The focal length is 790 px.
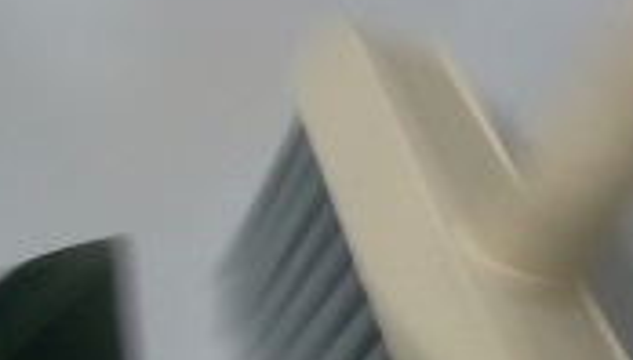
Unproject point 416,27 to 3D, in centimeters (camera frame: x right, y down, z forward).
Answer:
(3.5, -5.2, 27.2)

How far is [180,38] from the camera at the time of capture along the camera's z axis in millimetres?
322

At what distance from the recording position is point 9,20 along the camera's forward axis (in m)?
0.378

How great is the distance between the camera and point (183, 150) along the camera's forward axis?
284mm

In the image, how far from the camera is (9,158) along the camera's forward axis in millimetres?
321

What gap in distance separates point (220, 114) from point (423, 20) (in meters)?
0.079

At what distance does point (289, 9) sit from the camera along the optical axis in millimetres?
306

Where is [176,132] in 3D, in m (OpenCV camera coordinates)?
(-0.048, -0.016, 0.290)

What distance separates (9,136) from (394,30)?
160mm

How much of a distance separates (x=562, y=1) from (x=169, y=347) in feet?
0.539

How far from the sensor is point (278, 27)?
0.989ft

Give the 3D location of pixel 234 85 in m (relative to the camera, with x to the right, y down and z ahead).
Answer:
(-0.028, -0.034, 0.293)

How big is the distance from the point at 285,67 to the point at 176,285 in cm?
8.8

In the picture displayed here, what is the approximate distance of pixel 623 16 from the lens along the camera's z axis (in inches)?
9.46

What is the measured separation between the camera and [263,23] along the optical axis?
1.006 feet

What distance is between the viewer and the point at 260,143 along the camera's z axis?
27.0 centimetres
